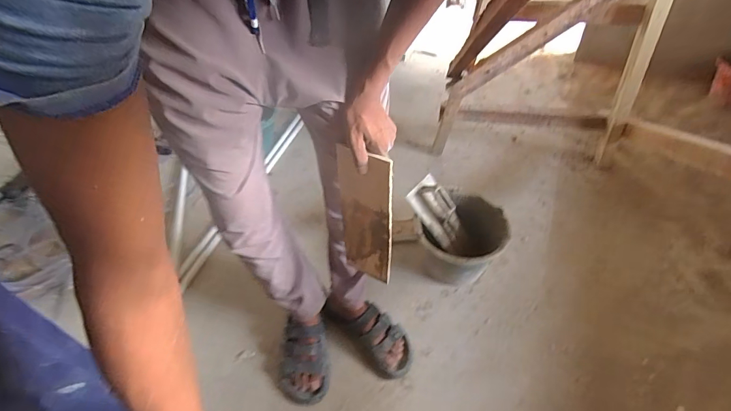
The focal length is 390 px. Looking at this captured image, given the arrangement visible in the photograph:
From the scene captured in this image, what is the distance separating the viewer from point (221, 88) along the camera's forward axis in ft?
1.707

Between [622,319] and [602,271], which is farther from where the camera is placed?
[602,271]

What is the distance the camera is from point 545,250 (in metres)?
1.191

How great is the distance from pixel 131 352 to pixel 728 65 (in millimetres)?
2206

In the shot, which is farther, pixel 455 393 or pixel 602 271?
pixel 602 271

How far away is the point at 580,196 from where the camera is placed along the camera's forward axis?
1347 millimetres

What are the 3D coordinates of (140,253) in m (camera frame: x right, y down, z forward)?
(-0.168, 0.036, 0.292)

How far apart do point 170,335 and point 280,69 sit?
383 millimetres

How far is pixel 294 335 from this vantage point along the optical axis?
3.105ft

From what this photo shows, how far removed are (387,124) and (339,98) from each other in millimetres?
88

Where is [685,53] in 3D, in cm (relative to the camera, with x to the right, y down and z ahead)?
(139.6, -66.2, 170.7)

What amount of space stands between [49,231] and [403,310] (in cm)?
114.8

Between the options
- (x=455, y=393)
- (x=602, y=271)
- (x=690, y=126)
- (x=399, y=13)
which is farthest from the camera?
(x=690, y=126)

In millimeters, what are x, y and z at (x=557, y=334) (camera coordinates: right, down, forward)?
(485, 326, 991)

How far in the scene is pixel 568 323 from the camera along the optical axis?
39.87 inches

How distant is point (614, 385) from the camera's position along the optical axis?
0.906 meters

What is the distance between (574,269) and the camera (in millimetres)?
1142

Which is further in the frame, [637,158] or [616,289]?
[637,158]

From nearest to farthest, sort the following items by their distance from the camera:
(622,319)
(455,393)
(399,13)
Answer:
(399,13) < (455,393) < (622,319)

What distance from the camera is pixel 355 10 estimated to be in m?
0.553

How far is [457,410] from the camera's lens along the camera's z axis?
879 millimetres

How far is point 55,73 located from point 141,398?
276 millimetres

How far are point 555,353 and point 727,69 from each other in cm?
150.4
